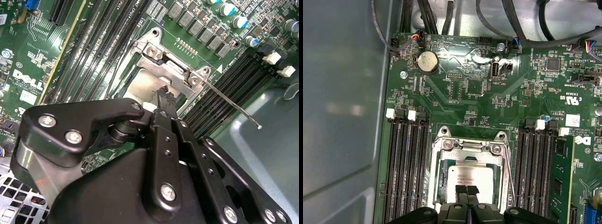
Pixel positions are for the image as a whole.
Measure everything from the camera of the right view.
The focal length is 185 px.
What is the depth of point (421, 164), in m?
0.18
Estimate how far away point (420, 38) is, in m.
0.17
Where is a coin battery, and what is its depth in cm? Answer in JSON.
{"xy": [427, 61], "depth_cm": 18.0}
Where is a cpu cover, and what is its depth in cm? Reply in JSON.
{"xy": [467, 156], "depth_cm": 17.4}
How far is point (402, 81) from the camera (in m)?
0.19
